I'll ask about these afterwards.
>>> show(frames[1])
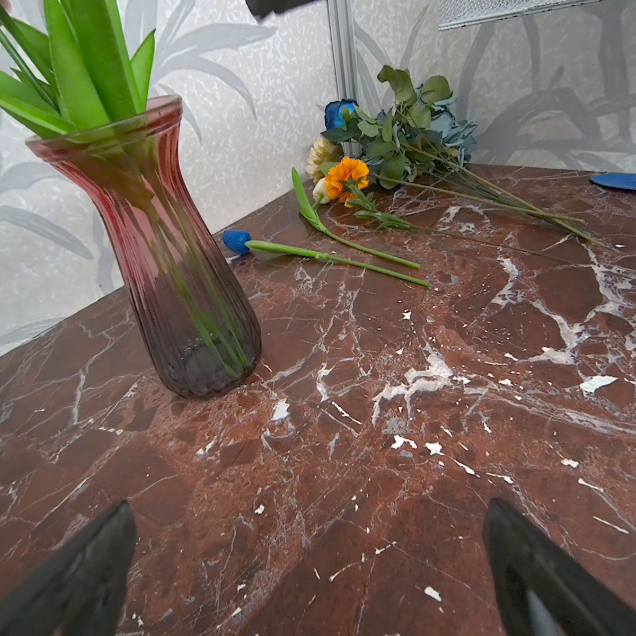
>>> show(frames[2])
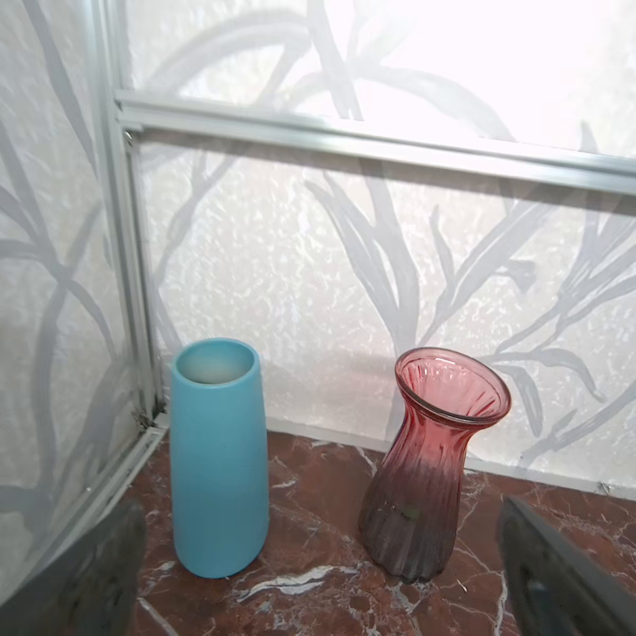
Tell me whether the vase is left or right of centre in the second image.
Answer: Right.
